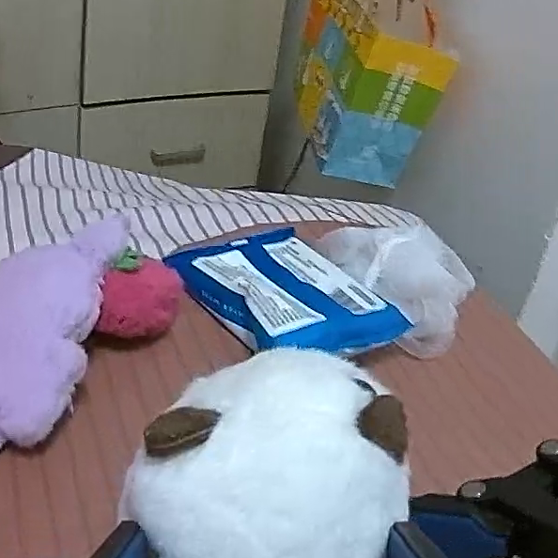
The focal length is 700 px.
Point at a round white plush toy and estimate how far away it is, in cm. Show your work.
Position in the image: (274, 494)
Endpoints: (130, 468), (389, 533)
Size in the image = √((389 - 130)² + (533 - 468)²) = 267 px
Actual size ≈ 6.1 cm
Distance from the camera = focal length · actual size / size in the image = 700 · 6.1 / 267 = 16.0 cm
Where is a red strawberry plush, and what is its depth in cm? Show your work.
Position in the image: (142, 301)
Endpoints: (124, 340), (154, 258)
Size in the image = √((154 - 124)² + (340 - 258)²) = 87 px
Actual size ≈ 4.2 cm
Distance from the camera = focal length · actual size / size in the image = 700 · 4.2 / 87 = 33.8 cm
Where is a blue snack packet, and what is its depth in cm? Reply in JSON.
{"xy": [287, 295], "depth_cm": 35.2}
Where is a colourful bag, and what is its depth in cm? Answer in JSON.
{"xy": [368, 85], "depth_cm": 75.3}
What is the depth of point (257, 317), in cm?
33.4
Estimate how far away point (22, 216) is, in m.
0.416
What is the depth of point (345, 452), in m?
0.151
